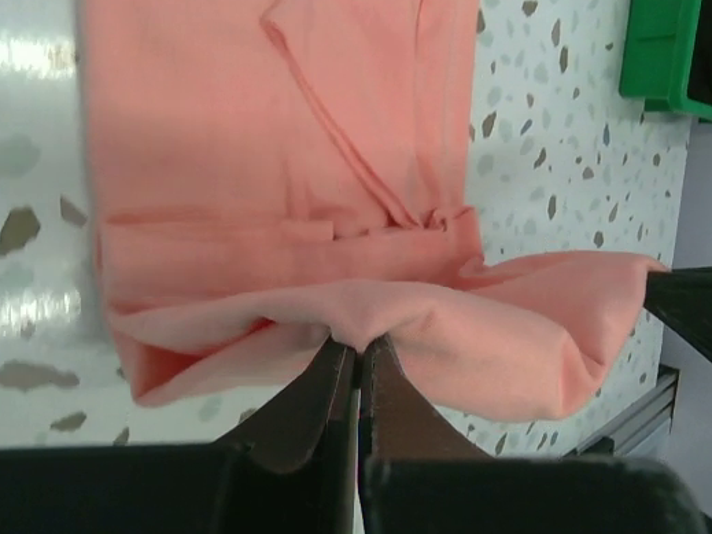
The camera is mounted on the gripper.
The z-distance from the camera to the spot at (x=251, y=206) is 258 mm.
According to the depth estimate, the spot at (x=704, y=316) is 230 mm from the camera.
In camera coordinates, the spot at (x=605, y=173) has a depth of 489 mm.
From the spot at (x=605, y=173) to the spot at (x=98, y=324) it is 444 mm.
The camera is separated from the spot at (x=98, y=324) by 237 mm.
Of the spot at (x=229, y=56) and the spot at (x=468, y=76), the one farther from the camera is the spot at (x=468, y=76).
